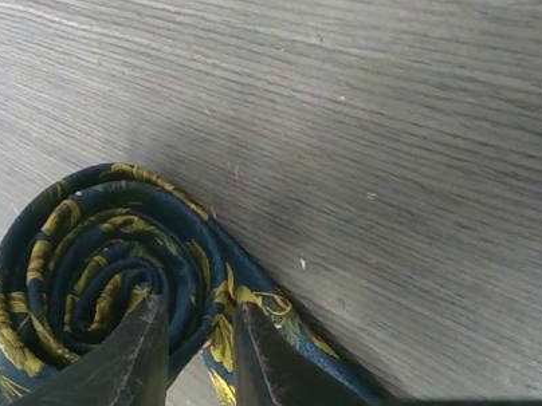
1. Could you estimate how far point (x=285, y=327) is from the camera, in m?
It's about 0.171 meters away.
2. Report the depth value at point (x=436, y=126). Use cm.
I'd say 11.8 centimeters.
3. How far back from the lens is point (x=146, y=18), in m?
Roughly 0.159 meters.
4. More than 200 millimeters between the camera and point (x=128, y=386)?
No
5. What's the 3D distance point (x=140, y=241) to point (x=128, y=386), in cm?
Looks like 9.4 centimeters.
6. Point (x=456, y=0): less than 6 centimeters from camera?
No
